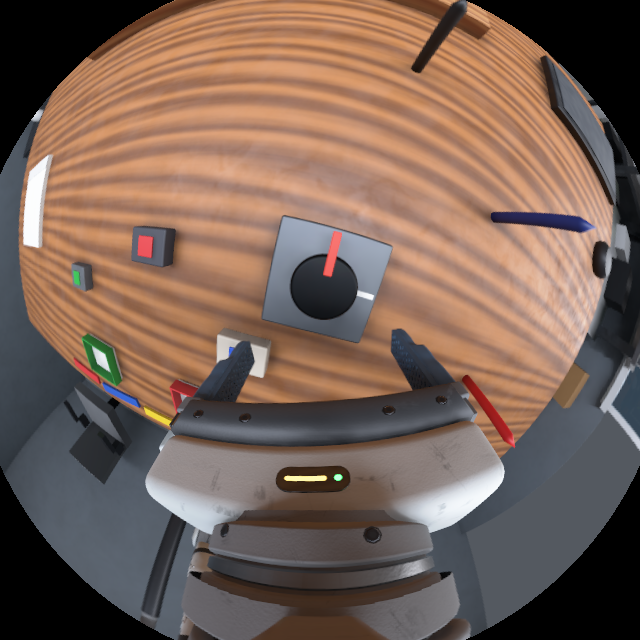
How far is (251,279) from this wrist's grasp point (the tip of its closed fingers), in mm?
135

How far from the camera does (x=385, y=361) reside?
284 mm

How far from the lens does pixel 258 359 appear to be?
258 millimetres

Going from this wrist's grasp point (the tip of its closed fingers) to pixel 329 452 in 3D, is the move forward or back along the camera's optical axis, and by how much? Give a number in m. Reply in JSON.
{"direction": "back", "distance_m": 0.111}

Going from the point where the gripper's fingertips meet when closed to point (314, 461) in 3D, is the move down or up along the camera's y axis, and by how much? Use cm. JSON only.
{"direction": "down", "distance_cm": 1.8}

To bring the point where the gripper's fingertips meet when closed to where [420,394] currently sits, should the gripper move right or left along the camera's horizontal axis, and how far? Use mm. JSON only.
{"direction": "right", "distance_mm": 37}

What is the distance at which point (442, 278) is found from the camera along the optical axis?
0.23 metres

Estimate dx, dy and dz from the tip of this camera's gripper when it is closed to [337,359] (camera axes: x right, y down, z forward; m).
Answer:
(0.023, 0.033, 0.121)

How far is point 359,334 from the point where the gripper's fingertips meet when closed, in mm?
92

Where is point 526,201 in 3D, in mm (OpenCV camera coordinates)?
(319, -183, 176)

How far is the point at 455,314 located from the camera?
25.4 cm

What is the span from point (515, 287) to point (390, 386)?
0.864ft

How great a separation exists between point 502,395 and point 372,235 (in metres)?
0.44

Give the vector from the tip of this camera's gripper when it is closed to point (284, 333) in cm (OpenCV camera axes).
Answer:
(-4.7, -0.3, 10.7)

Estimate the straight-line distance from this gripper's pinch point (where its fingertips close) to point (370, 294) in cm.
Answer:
9.2

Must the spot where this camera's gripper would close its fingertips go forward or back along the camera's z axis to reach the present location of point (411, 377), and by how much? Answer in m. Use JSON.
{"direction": "back", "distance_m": 0.046}

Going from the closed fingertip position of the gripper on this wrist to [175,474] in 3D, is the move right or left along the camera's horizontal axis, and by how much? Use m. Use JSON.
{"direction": "left", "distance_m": 0.044}

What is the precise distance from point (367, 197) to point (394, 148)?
0.07 metres

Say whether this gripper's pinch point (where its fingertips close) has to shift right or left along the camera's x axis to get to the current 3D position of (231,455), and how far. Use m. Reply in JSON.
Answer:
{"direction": "left", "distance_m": 0.027}

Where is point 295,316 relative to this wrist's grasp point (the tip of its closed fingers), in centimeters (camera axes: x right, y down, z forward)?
(-2.8, -2.5, 7.3)
